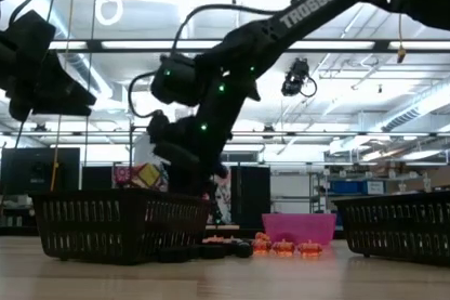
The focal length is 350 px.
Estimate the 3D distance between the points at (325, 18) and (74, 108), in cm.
37.2
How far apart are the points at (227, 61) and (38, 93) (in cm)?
25.2
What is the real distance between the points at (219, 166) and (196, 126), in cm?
9.5
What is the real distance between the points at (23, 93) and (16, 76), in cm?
4.2
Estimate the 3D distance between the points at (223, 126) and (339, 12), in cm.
22.5
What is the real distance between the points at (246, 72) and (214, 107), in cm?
7.0
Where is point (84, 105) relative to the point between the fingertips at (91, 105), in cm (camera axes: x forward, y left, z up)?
1.1, 1.3, 0.2
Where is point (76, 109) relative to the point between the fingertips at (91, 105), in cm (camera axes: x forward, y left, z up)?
0.4, 2.3, -0.5
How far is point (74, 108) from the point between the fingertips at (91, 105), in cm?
2.6
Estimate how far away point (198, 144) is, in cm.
49.0
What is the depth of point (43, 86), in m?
0.421
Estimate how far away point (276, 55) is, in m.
0.507
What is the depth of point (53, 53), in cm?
43.3
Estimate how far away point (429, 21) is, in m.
0.464
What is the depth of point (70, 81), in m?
0.460
